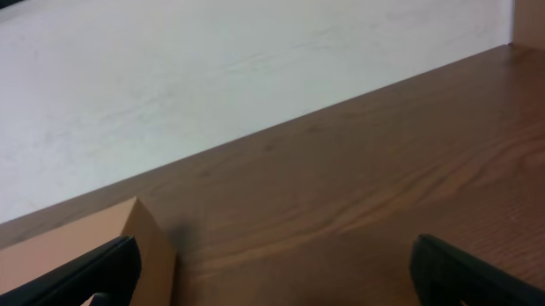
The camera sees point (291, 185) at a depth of 42.8 cm.
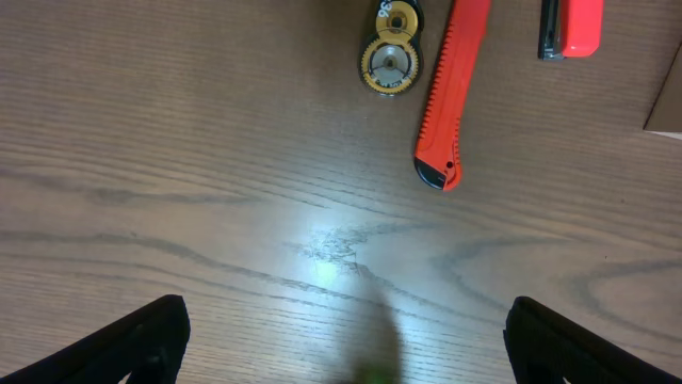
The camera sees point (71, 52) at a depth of 27.2 cm.
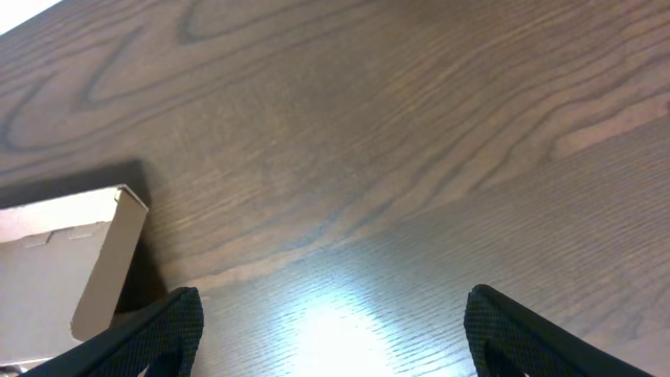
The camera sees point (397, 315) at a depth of 33.5 cm.
